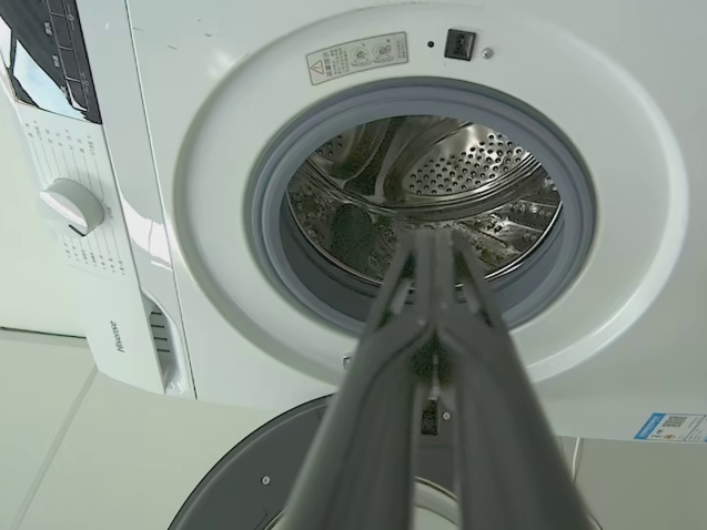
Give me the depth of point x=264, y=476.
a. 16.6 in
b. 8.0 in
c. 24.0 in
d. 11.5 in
c
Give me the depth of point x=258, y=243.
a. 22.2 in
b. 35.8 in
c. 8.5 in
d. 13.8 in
a
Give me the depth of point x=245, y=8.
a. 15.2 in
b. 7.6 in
a
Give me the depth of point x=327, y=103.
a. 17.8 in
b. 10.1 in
a
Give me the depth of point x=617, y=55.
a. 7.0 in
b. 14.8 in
b
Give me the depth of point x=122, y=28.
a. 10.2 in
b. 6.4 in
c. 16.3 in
c
